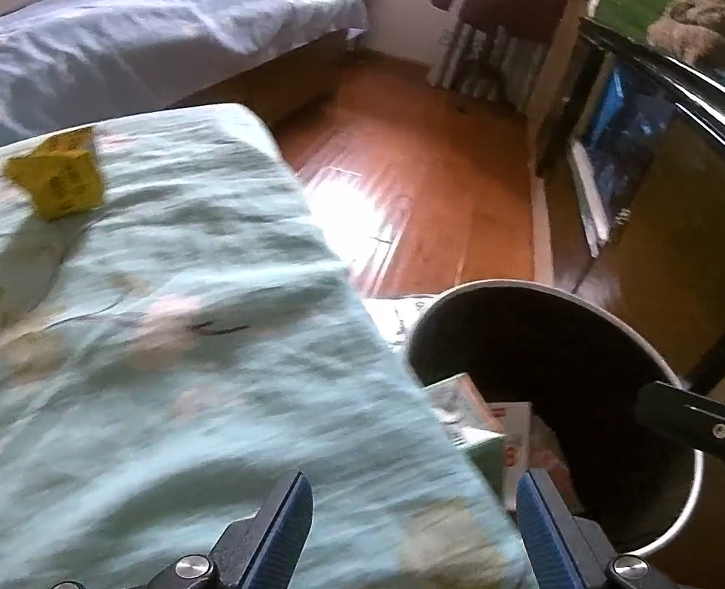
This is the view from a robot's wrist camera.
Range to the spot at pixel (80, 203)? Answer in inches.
9.0 inches
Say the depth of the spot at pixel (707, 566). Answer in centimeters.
44.7 centimeters
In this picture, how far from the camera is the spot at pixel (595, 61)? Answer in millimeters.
993 millimeters
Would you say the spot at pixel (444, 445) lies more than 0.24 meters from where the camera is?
Nope
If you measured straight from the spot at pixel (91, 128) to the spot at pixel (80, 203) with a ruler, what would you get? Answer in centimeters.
4.5 centimeters
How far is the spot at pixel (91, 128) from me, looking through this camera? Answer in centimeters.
22.8 centimeters
